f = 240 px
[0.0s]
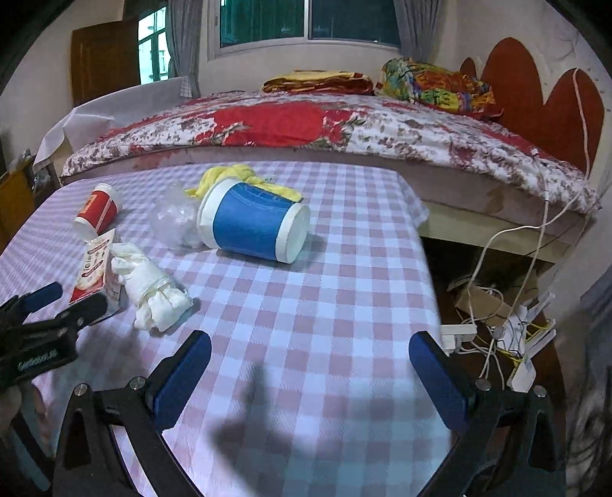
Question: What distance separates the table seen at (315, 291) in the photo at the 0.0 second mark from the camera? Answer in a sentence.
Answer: Its depth is about 7.5 inches.

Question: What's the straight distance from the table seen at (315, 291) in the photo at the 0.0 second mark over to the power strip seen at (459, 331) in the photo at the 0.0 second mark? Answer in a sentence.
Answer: The distance is about 23.1 inches.

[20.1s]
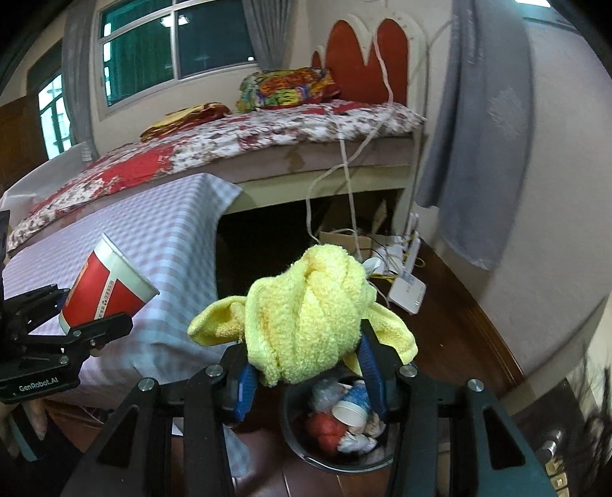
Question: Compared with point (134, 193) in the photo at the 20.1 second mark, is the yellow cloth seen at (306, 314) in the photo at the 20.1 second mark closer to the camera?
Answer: Yep.

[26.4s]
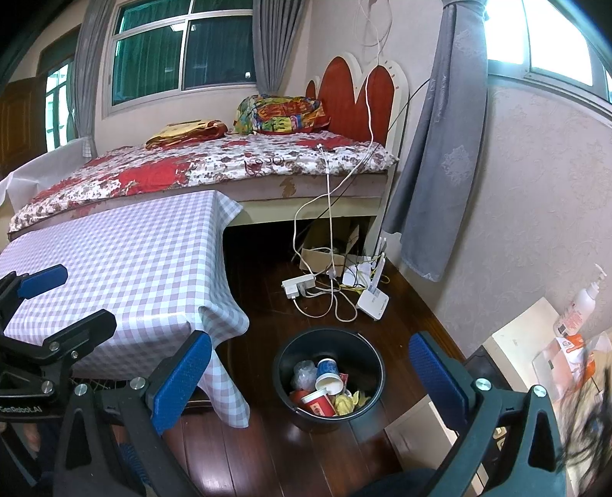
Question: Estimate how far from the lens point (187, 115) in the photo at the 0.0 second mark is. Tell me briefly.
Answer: Around 19.6 inches.

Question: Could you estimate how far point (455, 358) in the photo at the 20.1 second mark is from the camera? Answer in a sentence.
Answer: That's 21.8 inches.

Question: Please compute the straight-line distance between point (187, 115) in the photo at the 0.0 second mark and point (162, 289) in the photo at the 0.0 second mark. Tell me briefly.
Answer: About 21.5 inches, straight-line.

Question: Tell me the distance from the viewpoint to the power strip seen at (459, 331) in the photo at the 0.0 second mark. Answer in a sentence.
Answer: That's 21.2 inches.

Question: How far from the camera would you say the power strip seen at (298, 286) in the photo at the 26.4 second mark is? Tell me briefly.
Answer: Estimated at 37.3 inches.

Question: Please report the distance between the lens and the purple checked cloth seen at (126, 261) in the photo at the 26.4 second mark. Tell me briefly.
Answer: Roughly 15.8 inches from the viewpoint.

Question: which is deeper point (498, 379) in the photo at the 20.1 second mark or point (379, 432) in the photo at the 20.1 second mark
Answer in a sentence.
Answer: I'd go with point (498, 379) in the photo at the 20.1 second mark.

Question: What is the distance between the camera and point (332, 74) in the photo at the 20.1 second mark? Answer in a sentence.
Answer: It's roughly 46.5 inches from the lens.

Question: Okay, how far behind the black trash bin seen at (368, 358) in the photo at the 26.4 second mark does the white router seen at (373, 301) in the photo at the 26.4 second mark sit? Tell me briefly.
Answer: Roughly 15.3 inches.

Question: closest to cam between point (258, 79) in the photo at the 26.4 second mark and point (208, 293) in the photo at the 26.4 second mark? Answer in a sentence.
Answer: Pretty sure it's point (208, 293) in the photo at the 26.4 second mark.

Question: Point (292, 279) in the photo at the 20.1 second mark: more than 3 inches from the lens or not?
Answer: Yep.

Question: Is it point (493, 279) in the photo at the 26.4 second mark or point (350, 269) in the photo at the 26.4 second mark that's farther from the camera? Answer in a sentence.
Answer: It's point (350, 269) in the photo at the 26.4 second mark.

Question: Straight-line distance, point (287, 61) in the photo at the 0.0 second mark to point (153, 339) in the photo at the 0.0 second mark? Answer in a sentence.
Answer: That's roughly 82.9 inches.

